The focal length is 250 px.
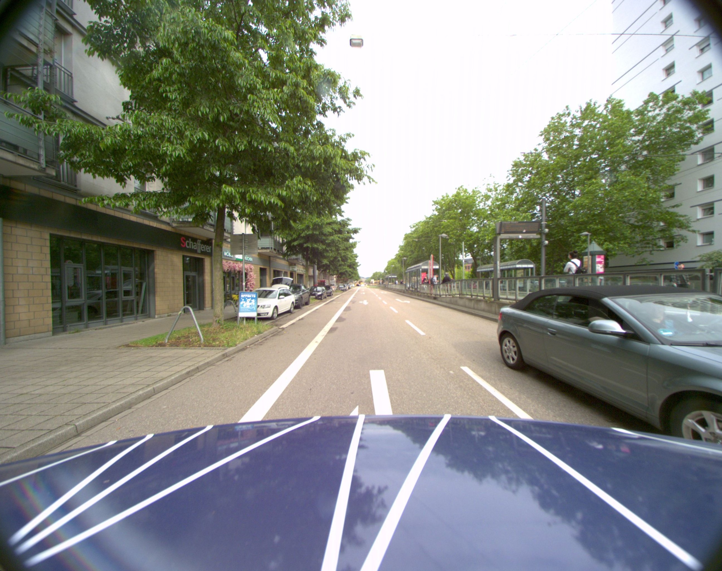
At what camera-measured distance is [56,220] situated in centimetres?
732

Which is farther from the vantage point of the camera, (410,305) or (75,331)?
(410,305)

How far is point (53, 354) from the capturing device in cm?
596

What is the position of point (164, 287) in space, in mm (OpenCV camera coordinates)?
(-8947, -34, 11475)

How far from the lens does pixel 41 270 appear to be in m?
7.08

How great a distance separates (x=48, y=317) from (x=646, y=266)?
155ft

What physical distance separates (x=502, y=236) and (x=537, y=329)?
7.64m

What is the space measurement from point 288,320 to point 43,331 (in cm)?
759

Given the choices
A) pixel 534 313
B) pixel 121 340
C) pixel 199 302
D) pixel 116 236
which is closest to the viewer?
pixel 534 313

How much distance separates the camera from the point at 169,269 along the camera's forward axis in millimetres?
11748

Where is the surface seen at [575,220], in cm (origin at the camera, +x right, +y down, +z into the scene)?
(2514, -797, 2985)

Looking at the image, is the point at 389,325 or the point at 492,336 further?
the point at 389,325

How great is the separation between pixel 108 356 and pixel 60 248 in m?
4.86

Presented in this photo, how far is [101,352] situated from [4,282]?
3.12 metres

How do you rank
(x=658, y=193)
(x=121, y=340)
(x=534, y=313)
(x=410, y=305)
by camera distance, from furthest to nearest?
(x=658, y=193)
(x=410, y=305)
(x=121, y=340)
(x=534, y=313)

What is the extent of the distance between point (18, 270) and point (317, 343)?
26.1 feet

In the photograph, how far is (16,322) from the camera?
655cm

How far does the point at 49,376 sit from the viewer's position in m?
4.66

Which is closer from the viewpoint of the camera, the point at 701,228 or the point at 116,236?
the point at 116,236

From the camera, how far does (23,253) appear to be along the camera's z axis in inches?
264

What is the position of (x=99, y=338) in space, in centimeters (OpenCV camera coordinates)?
(-800, 152, 770)

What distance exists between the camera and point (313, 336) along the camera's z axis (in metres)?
8.48

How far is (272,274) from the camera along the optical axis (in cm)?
2497
